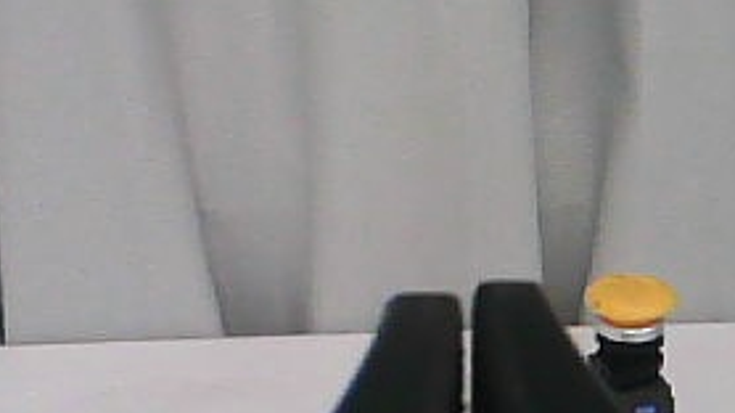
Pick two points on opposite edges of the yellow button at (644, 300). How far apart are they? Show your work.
True size ≈ 3.9 cm
Opposite edges: (585, 300), (678, 300)
Size in pixels = 678 - 585 = 93 px
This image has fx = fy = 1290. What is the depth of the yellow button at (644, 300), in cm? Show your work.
Distance = focal length · true size / size in pixels = 1290 · 3.9 / 93 = 54.1 cm
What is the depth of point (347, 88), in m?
0.65
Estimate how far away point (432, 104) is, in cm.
64.9
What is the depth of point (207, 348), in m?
0.67
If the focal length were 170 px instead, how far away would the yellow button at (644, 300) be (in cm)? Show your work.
Distance = focal length · true size / size in pixels = 170 · 3.9 / 93 = 7.1 cm
